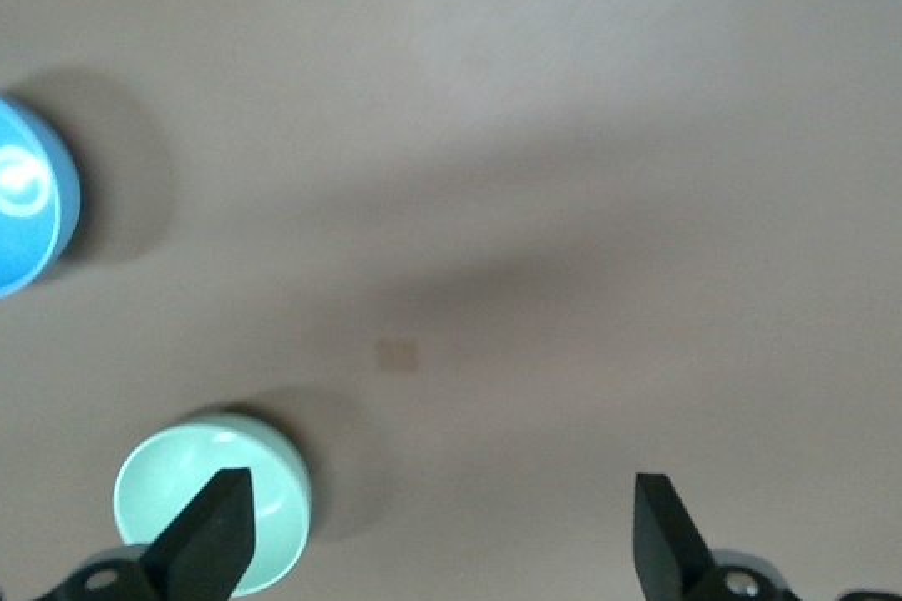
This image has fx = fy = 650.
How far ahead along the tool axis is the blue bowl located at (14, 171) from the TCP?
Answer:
27.7 cm.
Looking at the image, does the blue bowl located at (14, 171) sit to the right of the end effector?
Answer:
No.
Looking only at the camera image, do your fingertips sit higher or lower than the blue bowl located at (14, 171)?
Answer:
Lower.
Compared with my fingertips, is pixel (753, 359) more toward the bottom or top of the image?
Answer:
Top.
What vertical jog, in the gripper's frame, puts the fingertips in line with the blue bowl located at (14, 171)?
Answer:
8.1 cm up.
